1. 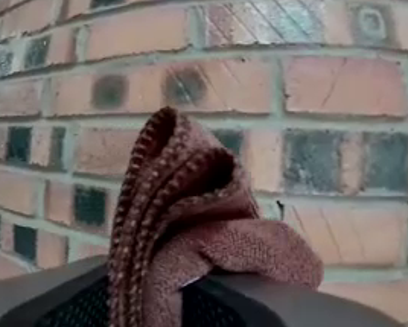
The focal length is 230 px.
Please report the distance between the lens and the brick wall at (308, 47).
approx. 17.9cm
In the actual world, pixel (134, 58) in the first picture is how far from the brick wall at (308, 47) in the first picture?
approx. 15.7cm
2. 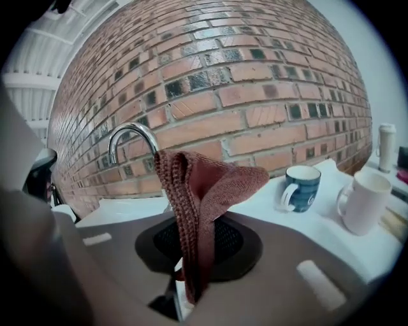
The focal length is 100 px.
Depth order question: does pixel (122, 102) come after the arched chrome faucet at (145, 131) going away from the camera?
yes
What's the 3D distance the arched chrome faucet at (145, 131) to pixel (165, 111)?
approx. 9.9cm
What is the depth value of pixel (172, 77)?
approx. 20.2cm
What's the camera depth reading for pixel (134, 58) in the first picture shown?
approx. 20.0cm
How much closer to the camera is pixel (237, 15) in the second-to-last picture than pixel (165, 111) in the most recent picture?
4.0cm
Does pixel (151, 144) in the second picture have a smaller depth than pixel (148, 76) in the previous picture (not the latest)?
yes
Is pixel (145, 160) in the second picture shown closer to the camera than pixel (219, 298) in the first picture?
no
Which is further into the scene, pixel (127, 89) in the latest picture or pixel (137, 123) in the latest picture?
pixel (127, 89) in the latest picture
